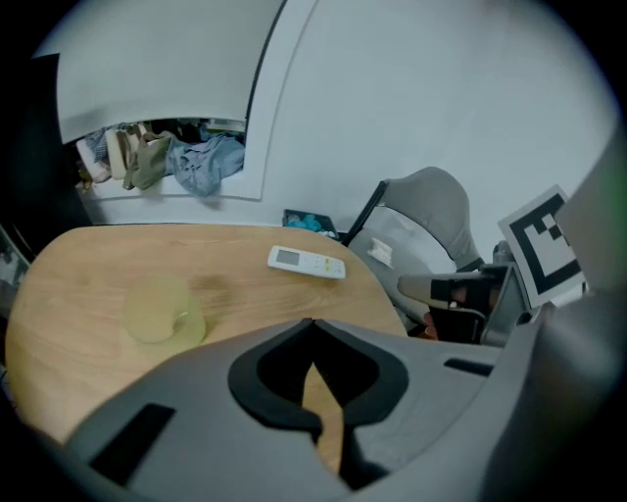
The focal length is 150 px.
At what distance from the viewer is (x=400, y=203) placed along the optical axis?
580 mm

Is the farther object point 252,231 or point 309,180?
point 309,180

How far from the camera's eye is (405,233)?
3.039 ft

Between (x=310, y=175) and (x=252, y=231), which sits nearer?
(x=252, y=231)

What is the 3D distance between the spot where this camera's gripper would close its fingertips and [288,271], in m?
0.188

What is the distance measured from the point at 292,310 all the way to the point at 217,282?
0.135 metres

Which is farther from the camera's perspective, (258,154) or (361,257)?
(258,154)

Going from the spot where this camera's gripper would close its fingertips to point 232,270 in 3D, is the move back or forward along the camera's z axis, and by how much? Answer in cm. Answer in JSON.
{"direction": "forward", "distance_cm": 13.6}

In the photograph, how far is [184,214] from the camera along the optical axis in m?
0.619

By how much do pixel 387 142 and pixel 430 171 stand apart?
29.0cm

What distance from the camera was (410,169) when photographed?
0.800m

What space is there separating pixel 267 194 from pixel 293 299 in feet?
2.006

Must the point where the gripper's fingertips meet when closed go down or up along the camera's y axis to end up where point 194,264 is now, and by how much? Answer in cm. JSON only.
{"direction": "up", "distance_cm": 2.5}

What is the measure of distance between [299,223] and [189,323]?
1.896 feet

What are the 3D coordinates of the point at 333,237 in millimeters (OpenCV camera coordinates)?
(97, -51, 713)

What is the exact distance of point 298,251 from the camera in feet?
1.013

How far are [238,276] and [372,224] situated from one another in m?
1.102

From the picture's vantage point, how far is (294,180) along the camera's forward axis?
0.695m

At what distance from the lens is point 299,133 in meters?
0.536

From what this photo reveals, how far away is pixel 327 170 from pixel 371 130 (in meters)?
0.299

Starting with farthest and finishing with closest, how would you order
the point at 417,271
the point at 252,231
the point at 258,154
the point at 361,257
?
the point at 258,154 > the point at 417,271 > the point at 361,257 > the point at 252,231

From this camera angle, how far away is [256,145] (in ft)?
1.697

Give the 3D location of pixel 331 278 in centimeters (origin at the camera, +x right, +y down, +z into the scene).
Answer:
(3.9, 6.6, 31.4)

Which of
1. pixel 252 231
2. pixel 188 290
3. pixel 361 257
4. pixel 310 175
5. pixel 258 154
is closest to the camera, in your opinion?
pixel 188 290

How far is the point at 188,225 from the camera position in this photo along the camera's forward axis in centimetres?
26.7

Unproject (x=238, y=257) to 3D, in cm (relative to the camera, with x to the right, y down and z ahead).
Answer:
(-14.4, 1.8, 26.8)

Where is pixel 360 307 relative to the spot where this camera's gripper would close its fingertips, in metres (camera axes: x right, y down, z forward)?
(0.088, 0.069, 0.177)
